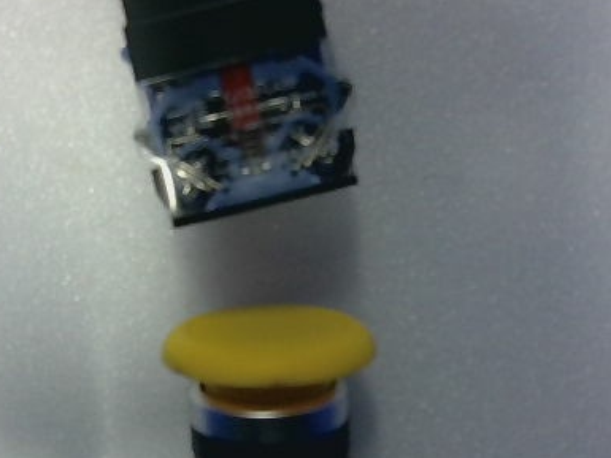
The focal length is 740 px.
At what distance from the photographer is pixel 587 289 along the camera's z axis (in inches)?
6.25

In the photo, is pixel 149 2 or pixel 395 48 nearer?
pixel 149 2

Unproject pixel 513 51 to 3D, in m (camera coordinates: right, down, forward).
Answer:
(0.042, -0.036, 0.155)

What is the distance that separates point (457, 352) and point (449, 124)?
0.048 metres

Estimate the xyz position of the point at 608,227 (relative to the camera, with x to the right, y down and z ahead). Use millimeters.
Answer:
(62, 0, 158)

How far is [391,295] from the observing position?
0.511ft

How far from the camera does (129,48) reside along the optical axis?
0.118 metres

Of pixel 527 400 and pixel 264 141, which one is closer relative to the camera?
pixel 264 141

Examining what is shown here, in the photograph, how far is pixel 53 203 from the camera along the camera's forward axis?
0.148 m

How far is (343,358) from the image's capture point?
0.449ft

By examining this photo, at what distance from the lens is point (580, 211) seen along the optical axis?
0.158m

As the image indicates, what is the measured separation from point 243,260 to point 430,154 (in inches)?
1.74

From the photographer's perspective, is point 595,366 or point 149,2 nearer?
point 149,2

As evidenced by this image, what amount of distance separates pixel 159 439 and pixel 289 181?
66mm

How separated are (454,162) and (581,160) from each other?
2.6 centimetres

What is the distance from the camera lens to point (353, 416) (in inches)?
6.17

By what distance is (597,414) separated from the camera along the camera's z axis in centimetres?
16.1

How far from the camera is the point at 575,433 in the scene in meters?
0.160

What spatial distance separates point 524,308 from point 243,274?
5.9 centimetres

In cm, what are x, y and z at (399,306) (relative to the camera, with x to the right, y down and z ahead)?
(1.9, 1.6, 15.6)

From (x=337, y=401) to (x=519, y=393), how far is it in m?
0.049
